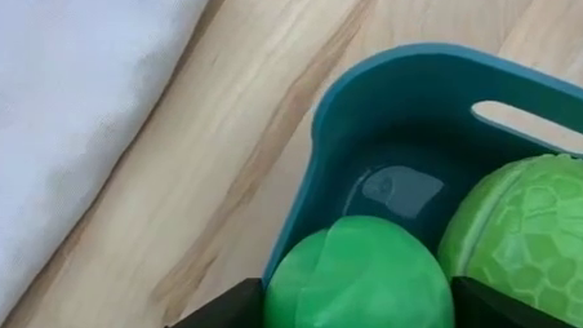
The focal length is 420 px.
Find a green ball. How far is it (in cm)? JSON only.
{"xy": [357, 300], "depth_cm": 7.9}
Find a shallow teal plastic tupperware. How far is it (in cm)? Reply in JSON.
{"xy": [406, 149], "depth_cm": 13.2}
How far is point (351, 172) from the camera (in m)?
0.134
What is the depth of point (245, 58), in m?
0.142
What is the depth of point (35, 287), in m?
0.144
